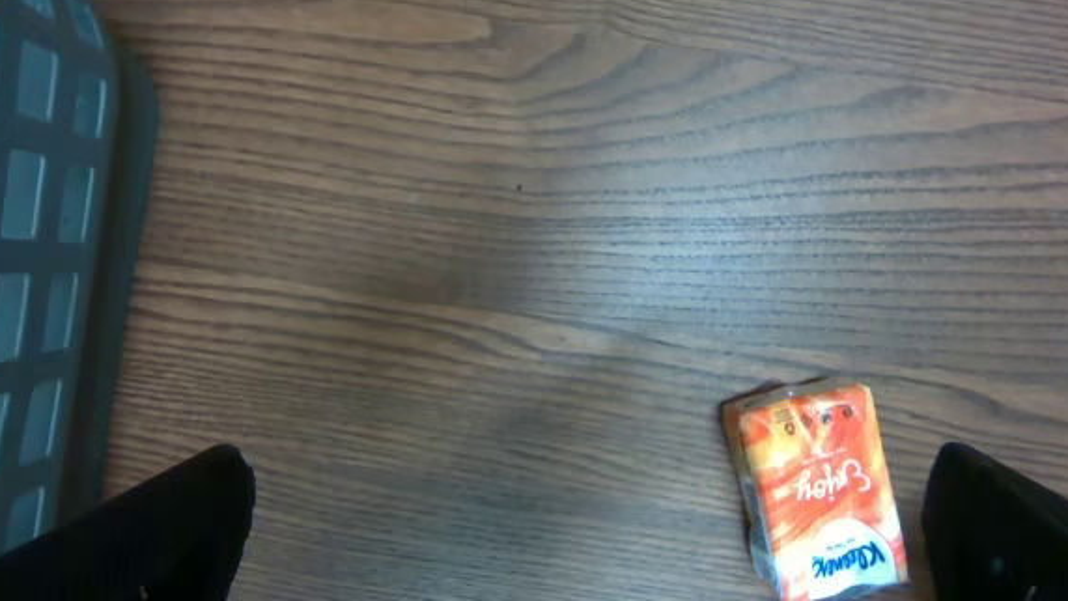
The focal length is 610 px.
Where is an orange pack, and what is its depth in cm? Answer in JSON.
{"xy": [801, 430], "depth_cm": 22.3}
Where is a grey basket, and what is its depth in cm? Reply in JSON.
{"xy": [45, 69], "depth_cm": 17.9}
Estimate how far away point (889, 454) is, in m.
0.252
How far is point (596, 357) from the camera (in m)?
0.252
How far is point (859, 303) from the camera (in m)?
0.253
